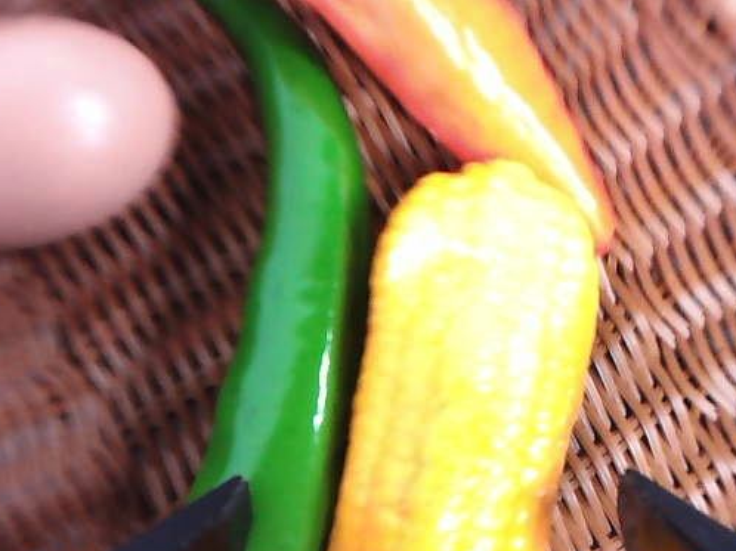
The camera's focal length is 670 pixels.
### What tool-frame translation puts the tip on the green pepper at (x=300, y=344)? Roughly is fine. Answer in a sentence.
In the end effector's own frame, reaching the green pepper at (x=300, y=344) takes a move of 1 in left, 1 in up and 1 in forward.

